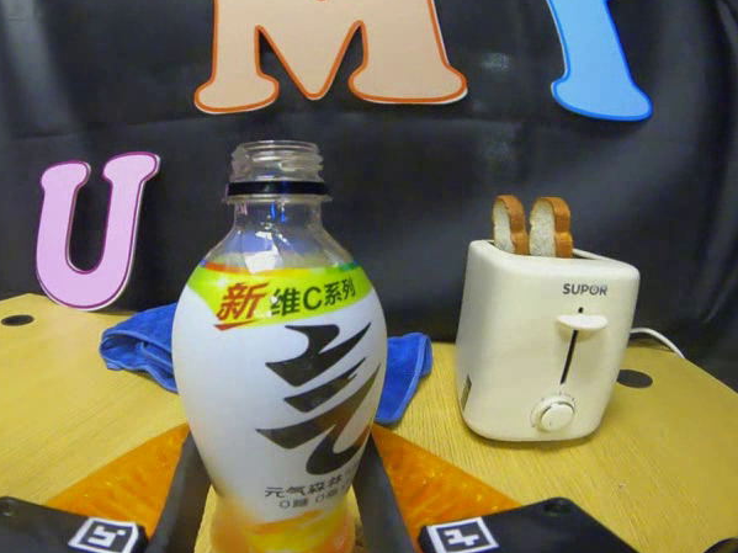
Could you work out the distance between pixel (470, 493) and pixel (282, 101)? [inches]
roughly 21.8 inches
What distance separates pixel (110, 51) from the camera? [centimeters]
roughly 49.8 centimeters
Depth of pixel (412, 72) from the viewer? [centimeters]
roughly 49.0 centimeters
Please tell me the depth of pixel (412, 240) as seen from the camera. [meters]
roughly 0.567 meters
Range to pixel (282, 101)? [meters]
roughly 0.500 meters
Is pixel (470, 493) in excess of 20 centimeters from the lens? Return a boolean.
false
